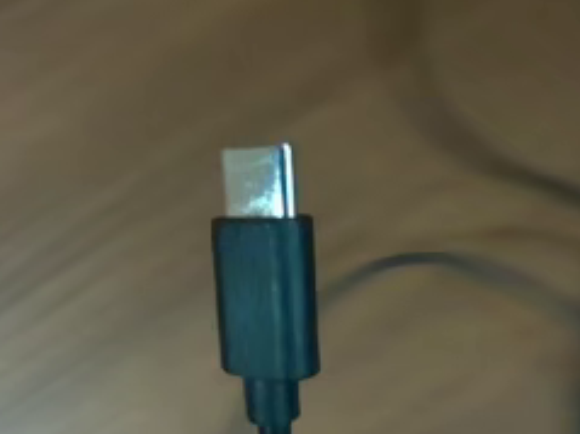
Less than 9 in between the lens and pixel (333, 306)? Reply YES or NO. NO
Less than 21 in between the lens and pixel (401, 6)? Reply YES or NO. YES
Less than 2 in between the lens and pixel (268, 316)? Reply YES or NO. NO
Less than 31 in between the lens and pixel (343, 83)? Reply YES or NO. YES
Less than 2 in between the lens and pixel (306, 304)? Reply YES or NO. NO
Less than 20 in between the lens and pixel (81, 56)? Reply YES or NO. YES
